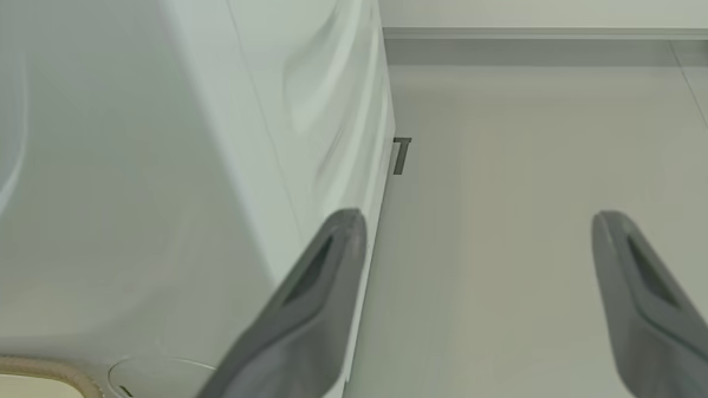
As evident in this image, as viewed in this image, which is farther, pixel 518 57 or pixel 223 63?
pixel 518 57

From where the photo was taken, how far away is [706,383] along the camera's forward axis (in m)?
0.065

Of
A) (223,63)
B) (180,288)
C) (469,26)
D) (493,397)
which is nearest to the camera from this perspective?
(223,63)

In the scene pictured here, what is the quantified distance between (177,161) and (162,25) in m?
0.072

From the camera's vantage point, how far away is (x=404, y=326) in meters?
0.557

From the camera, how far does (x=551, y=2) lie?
0.779 m

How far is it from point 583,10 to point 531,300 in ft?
1.487

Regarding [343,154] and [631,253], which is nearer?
[631,253]

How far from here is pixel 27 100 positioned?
0.914 feet

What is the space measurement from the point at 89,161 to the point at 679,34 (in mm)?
786

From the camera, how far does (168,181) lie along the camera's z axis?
30.3cm

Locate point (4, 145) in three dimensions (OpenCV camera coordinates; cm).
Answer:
(-17.2, -2.7, 31.9)

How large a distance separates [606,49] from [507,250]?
46.6cm

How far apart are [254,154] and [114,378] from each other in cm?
22.7

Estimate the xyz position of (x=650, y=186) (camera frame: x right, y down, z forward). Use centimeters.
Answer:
(34.8, -1.4, 64.6)

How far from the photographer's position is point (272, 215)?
13.35 inches

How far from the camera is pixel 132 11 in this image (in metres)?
0.239

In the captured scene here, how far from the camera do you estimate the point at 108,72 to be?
10.30 inches

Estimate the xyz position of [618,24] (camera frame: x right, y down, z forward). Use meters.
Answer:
(0.375, -0.251, 0.779)

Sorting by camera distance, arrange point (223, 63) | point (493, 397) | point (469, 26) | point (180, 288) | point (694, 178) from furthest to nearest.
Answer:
1. point (469, 26)
2. point (694, 178)
3. point (493, 397)
4. point (180, 288)
5. point (223, 63)

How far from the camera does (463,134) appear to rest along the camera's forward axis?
76.5cm

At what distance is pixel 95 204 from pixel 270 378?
0.274 m
